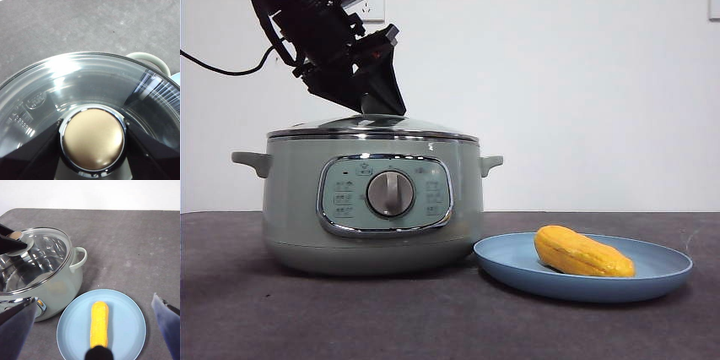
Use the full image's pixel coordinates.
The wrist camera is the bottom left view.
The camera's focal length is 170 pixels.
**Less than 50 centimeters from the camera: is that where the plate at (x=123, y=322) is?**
Yep.

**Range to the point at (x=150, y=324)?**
38.5 centimeters or so.

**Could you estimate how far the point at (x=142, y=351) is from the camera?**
That's 35.0 centimeters.

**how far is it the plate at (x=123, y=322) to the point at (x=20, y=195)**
I get 86.2 centimeters.

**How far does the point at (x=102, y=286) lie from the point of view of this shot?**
48.7 centimeters.

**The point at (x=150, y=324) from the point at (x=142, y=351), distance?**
That's roughly 6.3 centimeters.

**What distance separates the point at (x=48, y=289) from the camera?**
The point at (x=48, y=289) sits about 37.0 centimeters away.

